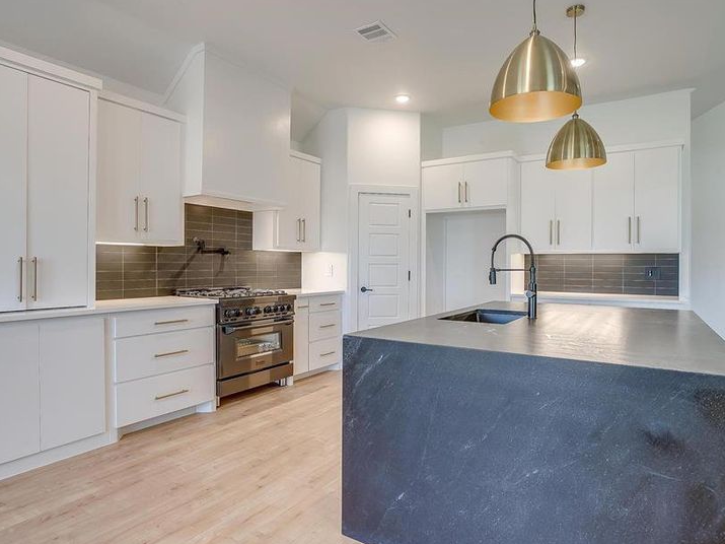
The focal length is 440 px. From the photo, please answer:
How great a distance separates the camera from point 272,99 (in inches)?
164

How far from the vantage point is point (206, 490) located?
2394mm

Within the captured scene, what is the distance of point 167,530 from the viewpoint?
6.69 ft

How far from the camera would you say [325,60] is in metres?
3.84

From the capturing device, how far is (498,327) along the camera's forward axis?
2049 millimetres

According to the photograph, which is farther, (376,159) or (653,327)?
(376,159)

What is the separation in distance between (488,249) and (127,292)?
12.6 feet

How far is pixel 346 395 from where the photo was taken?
6.35ft

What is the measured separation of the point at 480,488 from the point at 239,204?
3398mm

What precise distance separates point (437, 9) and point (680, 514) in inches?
123

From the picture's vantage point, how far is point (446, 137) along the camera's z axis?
5.68m

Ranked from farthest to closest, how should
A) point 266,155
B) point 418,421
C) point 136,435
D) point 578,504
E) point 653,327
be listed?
point 266,155
point 136,435
point 653,327
point 418,421
point 578,504

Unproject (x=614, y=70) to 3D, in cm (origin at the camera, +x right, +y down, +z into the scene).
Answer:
(228, -182, 392)

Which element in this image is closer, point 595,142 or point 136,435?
point 595,142

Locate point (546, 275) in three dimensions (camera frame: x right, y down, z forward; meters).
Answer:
(2.10, 0.04, 5.00)

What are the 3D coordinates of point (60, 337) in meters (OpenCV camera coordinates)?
(-1.82, 0.39, 2.71)

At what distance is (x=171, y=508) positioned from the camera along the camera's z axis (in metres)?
2.22

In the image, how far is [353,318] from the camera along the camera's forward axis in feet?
16.1

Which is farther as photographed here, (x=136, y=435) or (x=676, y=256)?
(x=676, y=256)

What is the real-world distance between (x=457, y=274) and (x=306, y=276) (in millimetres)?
1878

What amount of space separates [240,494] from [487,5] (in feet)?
11.2

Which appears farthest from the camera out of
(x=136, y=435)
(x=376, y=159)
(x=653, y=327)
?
(x=376, y=159)

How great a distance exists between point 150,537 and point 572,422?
184 centimetres
